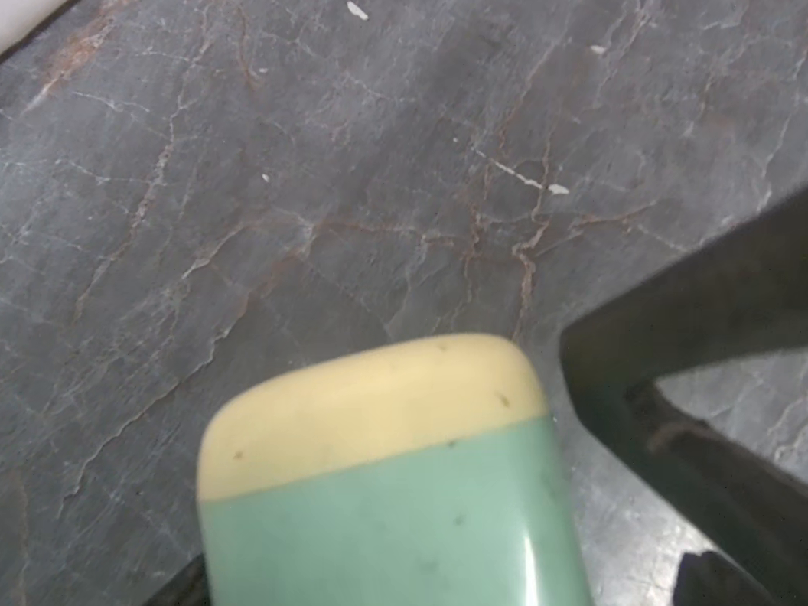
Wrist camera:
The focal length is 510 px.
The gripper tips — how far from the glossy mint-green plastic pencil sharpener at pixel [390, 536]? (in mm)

Something like 34 millimetres.

